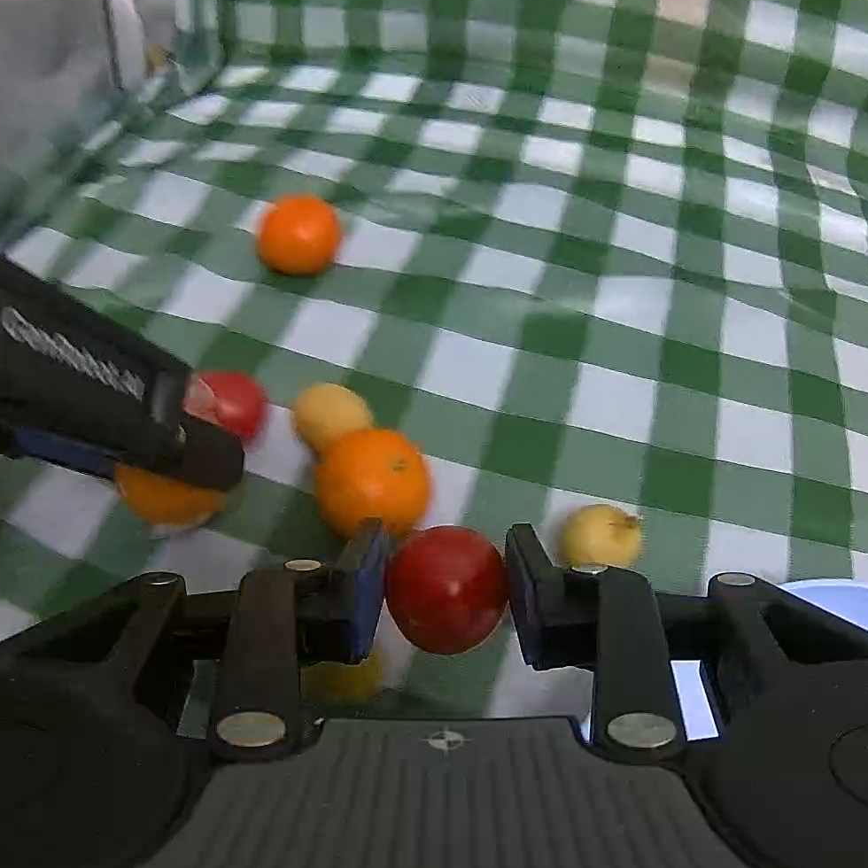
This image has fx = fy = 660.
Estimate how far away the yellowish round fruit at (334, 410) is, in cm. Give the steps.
Physical span: about 2.6 cm
Endpoints: (296, 431), (359, 397)
Span in the image = sqrt((359 - 296)^2 + (431 - 397)^2) = 72 px
Depth = focal length * physical span / span in the image = 660 * 2.6 / 72 = 23.8 cm
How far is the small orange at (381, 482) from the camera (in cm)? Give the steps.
Physical span: about 3.8 cm
Endpoints: (314, 485), (429, 481)
Span in the image = sqrt((429 - 314)^2 + (485 - 481)^2) = 115 px
Depth = focal length * physical span / span in the image = 660 * 3.8 / 115 = 21.8 cm
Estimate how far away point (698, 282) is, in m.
0.313
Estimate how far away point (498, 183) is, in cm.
35.7
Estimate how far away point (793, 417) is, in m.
0.259
